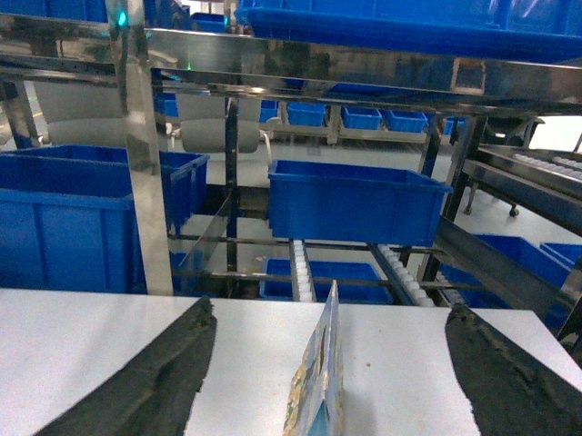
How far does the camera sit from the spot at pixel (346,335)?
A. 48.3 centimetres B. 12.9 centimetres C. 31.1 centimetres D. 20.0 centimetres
A
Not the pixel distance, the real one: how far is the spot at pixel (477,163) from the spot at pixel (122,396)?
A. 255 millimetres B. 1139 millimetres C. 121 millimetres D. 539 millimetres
B
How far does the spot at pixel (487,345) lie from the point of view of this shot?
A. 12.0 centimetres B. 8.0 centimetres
B
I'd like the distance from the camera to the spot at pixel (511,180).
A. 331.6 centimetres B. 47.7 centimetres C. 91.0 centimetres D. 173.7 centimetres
C
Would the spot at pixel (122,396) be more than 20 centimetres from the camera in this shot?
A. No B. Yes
A
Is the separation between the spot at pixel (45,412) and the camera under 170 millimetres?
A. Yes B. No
B
